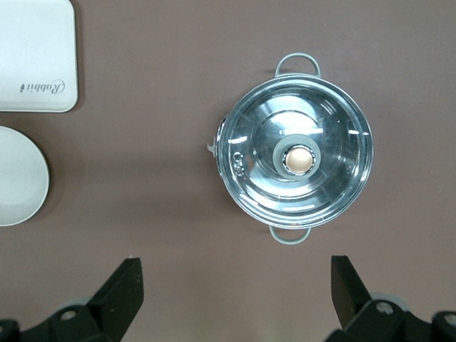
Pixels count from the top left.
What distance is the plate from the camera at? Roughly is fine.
Approximately 63 centimetres.
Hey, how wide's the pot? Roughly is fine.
Roughly 24 centimetres.
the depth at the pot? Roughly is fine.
The pot sits about 44 centimetres away.
